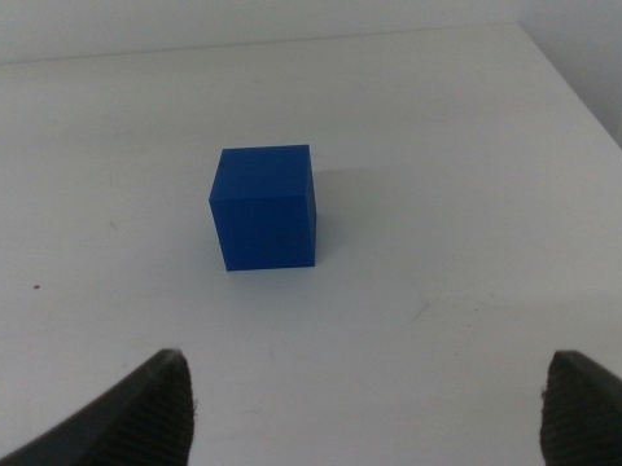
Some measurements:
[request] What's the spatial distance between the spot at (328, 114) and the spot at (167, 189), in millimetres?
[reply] 148 mm
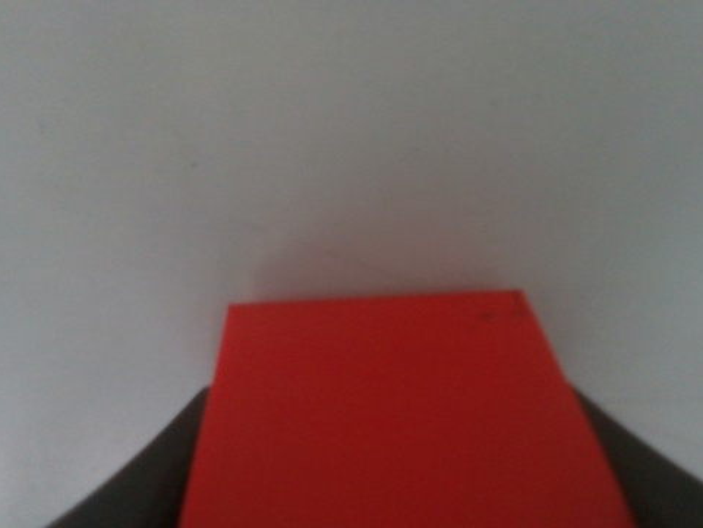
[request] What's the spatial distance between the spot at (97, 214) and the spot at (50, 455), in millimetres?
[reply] 49 mm
